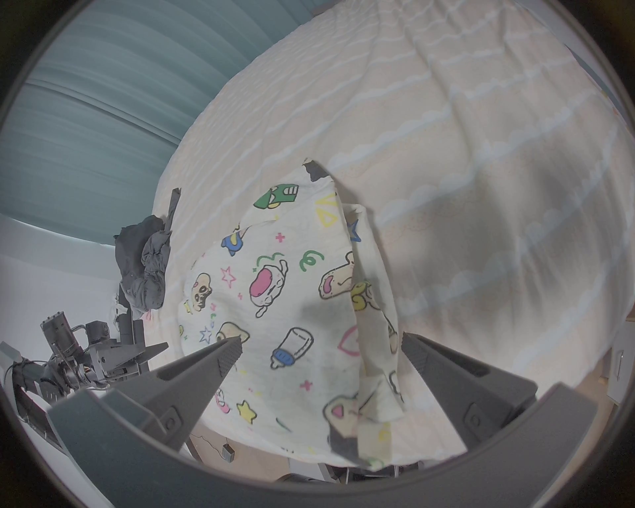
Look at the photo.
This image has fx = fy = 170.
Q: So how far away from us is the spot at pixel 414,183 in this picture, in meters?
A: It's 0.131 m away.
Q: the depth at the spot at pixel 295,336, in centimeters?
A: Depth: 13.0 cm.
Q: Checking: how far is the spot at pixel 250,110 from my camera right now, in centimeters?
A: That's 33.1 cm.
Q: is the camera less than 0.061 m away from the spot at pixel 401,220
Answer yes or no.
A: no
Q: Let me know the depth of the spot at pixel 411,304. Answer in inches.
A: Roughly 4.7 in.
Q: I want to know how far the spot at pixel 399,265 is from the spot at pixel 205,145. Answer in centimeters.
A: Looks like 66.9 cm.
